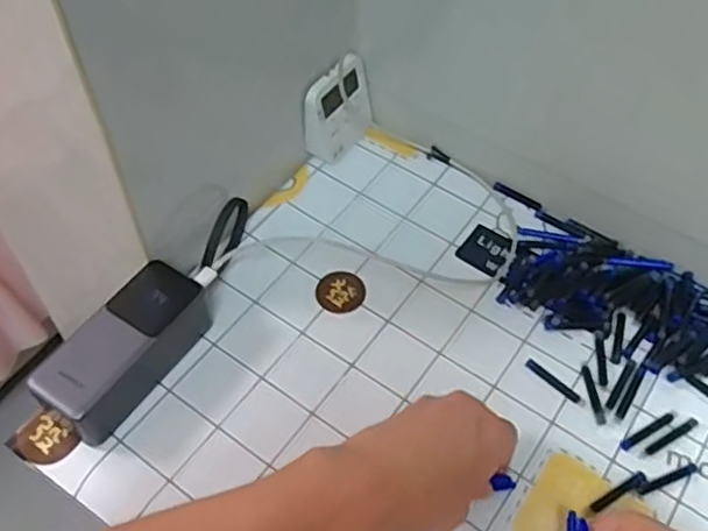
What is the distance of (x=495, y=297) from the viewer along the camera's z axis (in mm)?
591

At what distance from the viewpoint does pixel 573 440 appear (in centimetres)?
52.3

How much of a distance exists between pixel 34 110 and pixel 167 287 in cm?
52.1

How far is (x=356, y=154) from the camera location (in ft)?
2.27

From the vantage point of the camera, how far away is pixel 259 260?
0.61 metres

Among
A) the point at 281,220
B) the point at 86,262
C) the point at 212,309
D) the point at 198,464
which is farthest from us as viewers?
the point at 86,262

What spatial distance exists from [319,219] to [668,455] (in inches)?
13.14

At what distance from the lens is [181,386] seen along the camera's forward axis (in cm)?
54.3

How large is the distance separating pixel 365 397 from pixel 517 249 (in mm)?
190

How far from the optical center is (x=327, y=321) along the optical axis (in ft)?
1.90

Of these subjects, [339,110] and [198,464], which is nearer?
[198,464]

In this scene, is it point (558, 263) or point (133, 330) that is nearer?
point (133, 330)

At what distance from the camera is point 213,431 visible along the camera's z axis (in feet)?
1.71

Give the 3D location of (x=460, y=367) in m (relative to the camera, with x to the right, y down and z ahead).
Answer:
(0.081, 0.078, 0.555)

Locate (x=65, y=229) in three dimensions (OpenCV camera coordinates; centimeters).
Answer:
(-35.5, -4.4, 89.4)

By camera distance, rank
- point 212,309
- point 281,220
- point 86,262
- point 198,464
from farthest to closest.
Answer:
point 86,262
point 281,220
point 212,309
point 198,464

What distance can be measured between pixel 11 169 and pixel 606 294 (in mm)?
774

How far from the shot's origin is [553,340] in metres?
0.57

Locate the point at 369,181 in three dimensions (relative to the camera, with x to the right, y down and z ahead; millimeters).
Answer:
(15, -78, 673)

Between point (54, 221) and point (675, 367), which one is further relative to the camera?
point (54, 221)

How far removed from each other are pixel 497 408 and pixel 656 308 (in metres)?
0.16

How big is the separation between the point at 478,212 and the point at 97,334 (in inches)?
13.31

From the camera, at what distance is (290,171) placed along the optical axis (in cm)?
67.9
